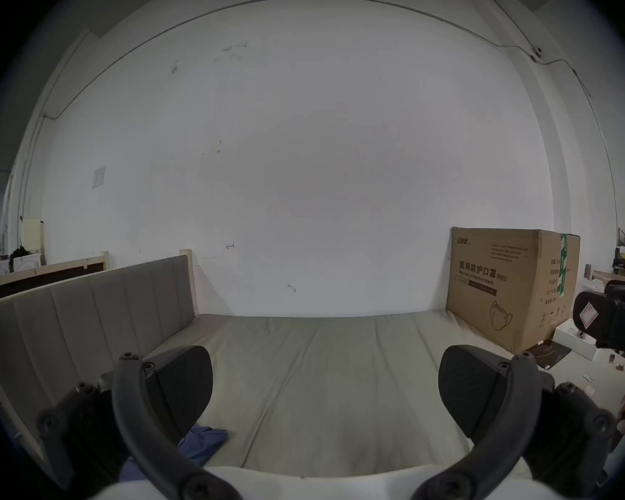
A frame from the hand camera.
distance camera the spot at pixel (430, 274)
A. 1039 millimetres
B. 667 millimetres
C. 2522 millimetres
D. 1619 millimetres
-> A
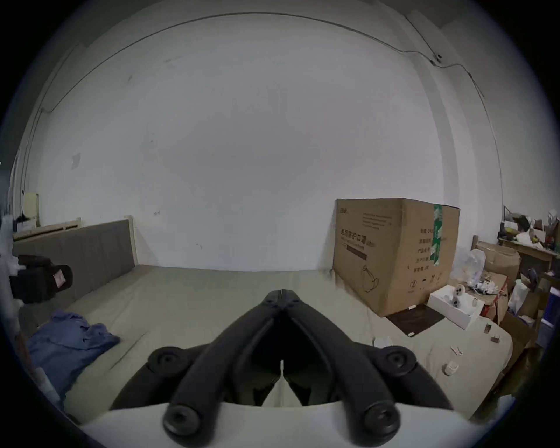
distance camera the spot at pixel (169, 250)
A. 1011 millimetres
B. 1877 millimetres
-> A
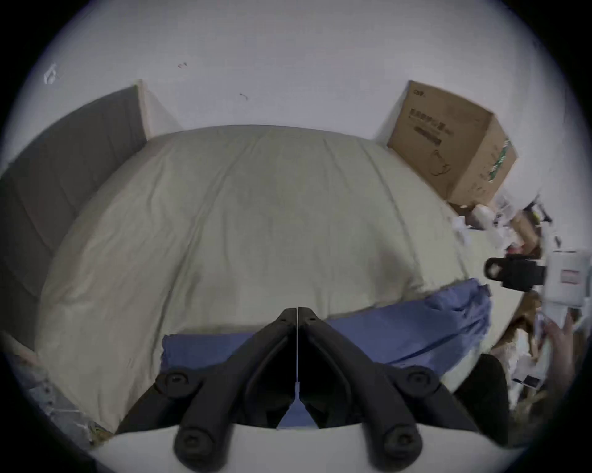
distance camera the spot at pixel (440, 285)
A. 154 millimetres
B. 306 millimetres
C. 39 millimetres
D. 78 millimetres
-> B
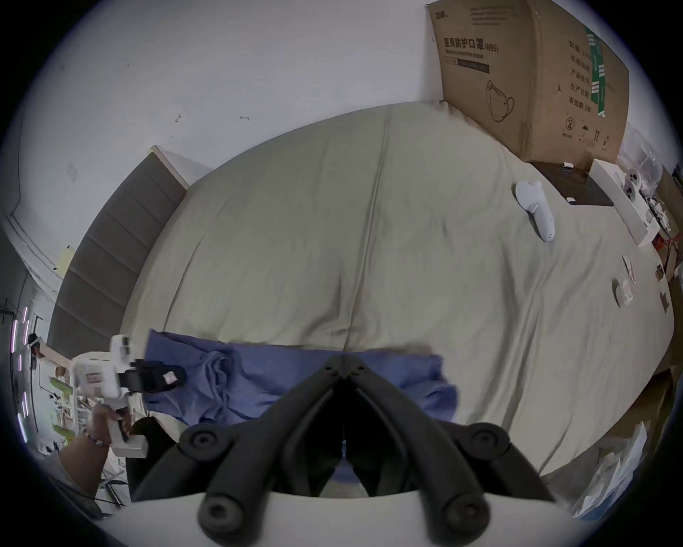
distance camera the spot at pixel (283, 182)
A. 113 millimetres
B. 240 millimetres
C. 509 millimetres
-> C
